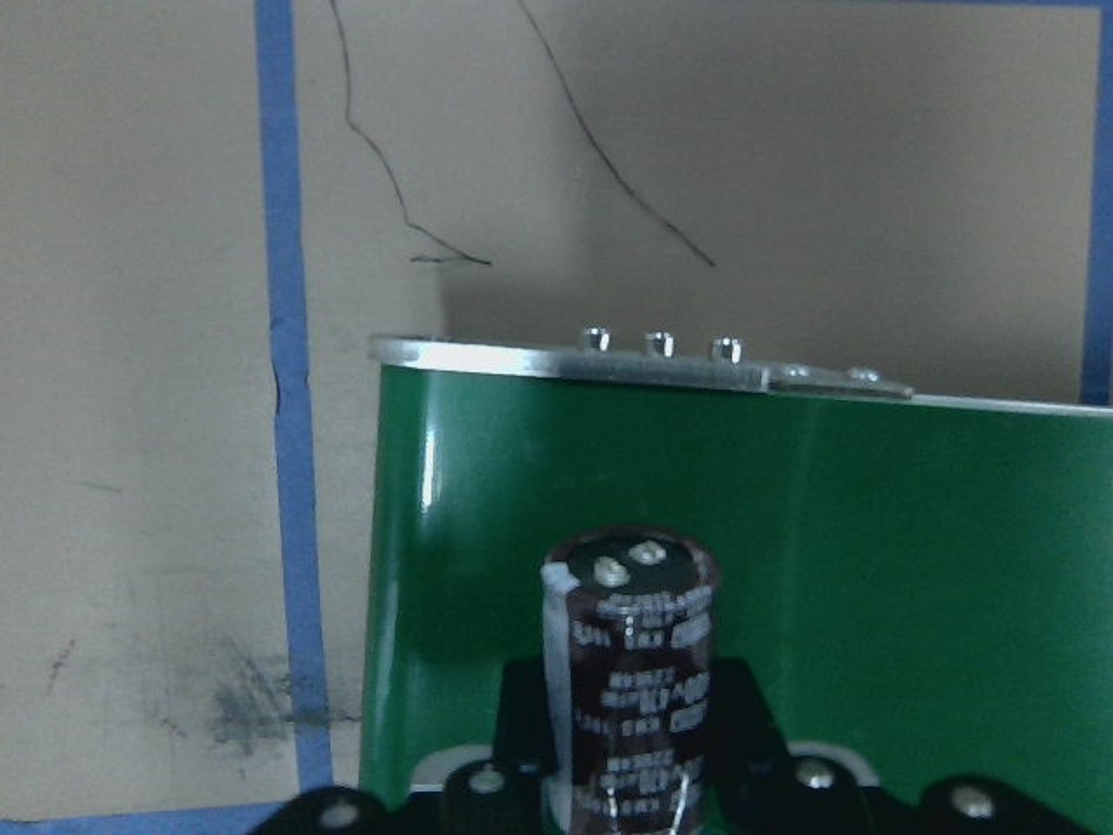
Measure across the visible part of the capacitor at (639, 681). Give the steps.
Real span ≈ 2.8 cm
Edges: (545, 681), (708, 681)
Span in the image = 708 - 545 = 163 px
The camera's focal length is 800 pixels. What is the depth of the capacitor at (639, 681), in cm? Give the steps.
Distance from the camera = focal length × real span / span in the image = 800 × 2.8 / 163 = 13.7 cm
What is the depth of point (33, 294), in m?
0.22
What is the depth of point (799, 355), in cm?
24.3
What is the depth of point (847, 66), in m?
0.24
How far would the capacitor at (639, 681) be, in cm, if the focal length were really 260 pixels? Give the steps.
Distance from the camera = focal length × real span / span in the image = 260 × 2.8 / 163 = 4.5 cm
